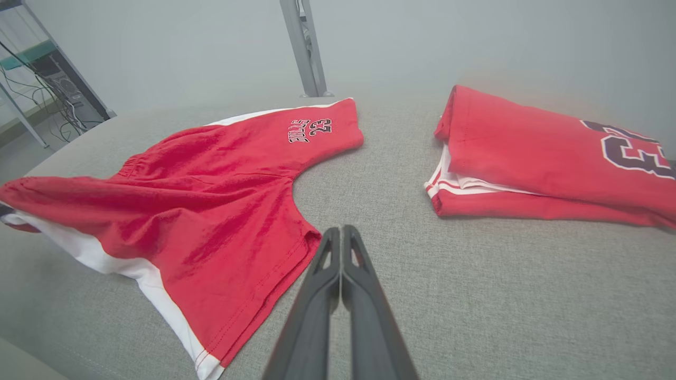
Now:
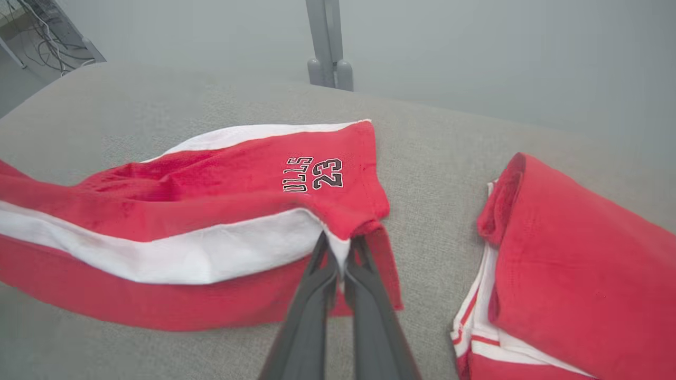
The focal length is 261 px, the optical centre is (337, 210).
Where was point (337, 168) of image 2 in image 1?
[328, 123]
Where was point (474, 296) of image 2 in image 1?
[439, 171]
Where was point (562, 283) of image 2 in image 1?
[493, 140]
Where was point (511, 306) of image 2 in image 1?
[460, 157]
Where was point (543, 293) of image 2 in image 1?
[482, 148]
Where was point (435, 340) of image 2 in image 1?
[416, 198]
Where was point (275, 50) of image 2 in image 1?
[271, 91]
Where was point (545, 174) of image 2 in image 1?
[471, 90]
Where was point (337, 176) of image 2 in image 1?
[327, 127]
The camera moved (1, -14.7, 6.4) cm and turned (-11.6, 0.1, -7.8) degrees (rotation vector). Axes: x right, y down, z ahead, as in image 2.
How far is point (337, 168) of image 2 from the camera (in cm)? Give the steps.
In image 1: (328, 123)
Lens distortion: small
Without the rotation = (328, 123) rotated by (11.6, -0.1, 7.8) degrees = (344, 59)
Disparity in y = 59 - 168 = -109 px
Pixels from centre = 59 - 210 = -151 px
Depth = (focal length * move down - pixels from centre * move ahead) / disparity = (261 * (-14.7) - (-151) * 6.4) / (-109) = (-3836.7 - (-966.4)) / (-109) = -2870.3 / (-109) = 26.3 cm
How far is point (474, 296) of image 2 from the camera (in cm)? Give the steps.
In image 1: (439, 171)
Lens distortion: small
Without the rotation = (439, 171) rotated by (11.6, -0.1, 7.8) degrees = (452, 130)
Disparity in y = 130 - 296 = -166 px
Pixels from centre = 130 - 210 = -80 px
Depth = (focal length * move down - pixels from centre * move ahead) / disparity = (261 * (-14.7) - (-80) * 6.4) / (-166) = (-3836.7 - (-512)) / (-166) = -3324.7 / (-166) = 20.0 cm
